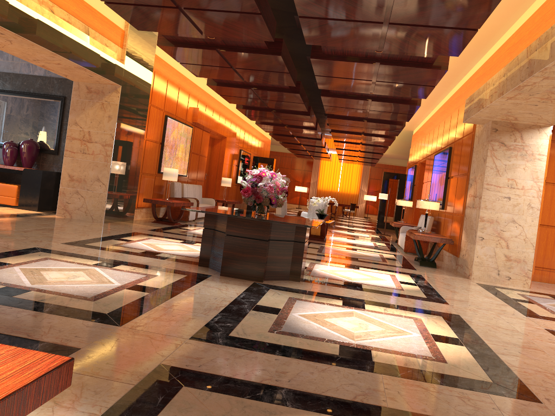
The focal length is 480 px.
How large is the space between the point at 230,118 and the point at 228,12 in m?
11.9

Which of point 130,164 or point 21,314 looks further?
point 130,164

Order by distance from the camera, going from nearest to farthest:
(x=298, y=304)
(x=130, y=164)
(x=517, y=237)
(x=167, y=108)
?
(x=298, y=304) → (x=517, y=237) → (x=130, y=164) → (x=167, y=108)

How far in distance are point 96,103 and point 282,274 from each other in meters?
5.87

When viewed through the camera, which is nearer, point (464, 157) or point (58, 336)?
point (58, 336)

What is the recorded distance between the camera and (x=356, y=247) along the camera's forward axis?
36.9 feet

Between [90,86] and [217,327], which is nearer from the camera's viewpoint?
[217,327]

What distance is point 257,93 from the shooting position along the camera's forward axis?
37.7 feet

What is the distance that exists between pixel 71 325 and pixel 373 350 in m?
2.16

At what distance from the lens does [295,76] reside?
9.73 meters

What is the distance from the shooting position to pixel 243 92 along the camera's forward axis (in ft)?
37.2

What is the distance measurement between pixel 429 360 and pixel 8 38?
22.3ft

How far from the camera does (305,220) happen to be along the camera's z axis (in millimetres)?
6390

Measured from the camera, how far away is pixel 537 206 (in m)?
8.02

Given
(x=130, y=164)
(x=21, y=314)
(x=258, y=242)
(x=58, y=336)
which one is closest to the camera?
(x=58, y=336)

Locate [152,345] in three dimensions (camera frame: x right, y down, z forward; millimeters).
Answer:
(-804, 1011, 3089)

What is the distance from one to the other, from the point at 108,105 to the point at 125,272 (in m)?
5.30

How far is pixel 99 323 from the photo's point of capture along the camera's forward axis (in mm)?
3390

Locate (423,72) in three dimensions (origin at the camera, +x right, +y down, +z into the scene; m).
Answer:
(2.35, -1.88, 7.75)

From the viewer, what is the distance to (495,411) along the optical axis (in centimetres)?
274

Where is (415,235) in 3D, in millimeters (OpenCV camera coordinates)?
(2583, 882, 8993)

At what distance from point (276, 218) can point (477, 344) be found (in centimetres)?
276

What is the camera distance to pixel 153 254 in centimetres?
660
